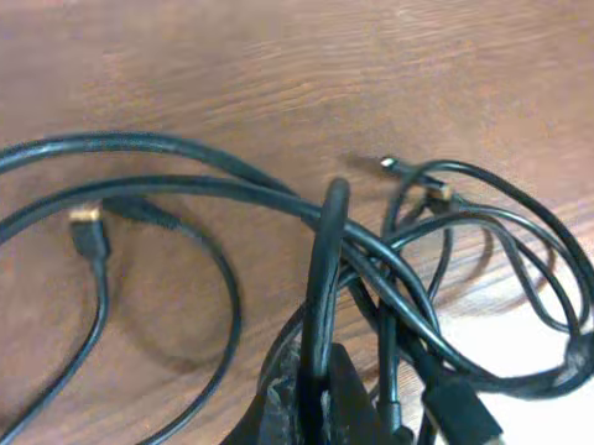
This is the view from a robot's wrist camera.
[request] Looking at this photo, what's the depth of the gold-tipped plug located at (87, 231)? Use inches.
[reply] approximately 9.4 inches
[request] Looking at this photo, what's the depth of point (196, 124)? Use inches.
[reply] approximately 10.6 inches
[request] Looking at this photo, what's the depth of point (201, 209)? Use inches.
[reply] approximately 10.2 inches
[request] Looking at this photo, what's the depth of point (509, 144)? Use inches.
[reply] approximately 12.4 inches
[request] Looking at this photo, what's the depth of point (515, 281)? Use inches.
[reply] approximately 11.4 inches
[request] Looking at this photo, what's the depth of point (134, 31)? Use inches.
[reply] approximately 10.8 inches
